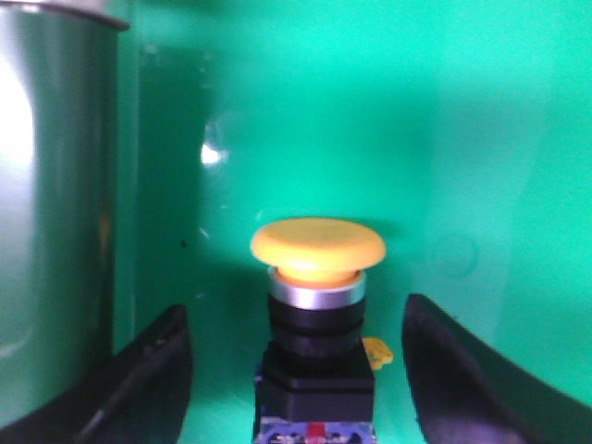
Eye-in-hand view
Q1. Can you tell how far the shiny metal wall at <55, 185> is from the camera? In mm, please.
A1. 84 millimeters

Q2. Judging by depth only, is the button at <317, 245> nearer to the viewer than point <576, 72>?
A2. yes

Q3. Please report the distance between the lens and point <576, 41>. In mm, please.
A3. 145 millimeters

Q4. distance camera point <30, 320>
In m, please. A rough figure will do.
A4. 0.09 meters

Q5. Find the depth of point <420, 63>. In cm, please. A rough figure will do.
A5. 14 centimeters

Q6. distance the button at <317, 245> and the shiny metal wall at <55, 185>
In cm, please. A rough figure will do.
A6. 6 centimeters

